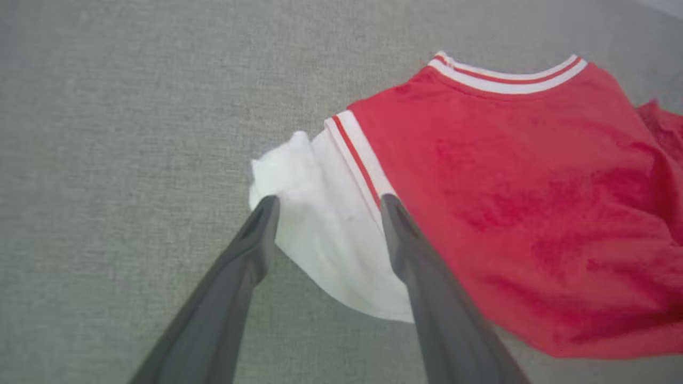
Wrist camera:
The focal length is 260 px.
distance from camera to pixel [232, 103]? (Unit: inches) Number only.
6.1
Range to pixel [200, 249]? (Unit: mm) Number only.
133
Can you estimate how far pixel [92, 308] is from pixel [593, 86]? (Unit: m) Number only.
0.371
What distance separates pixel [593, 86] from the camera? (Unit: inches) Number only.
8.1
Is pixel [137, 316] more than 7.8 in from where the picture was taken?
Nope.
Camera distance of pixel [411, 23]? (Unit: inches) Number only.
8.1
